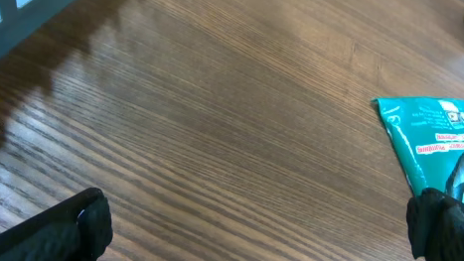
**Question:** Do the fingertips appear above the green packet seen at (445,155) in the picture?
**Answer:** No.

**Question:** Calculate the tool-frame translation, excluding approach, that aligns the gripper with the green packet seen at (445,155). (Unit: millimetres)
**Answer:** 165 mm to the right, 108 mm down.

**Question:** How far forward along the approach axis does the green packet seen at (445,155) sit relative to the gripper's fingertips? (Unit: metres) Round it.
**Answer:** Approximately 0.17 m.

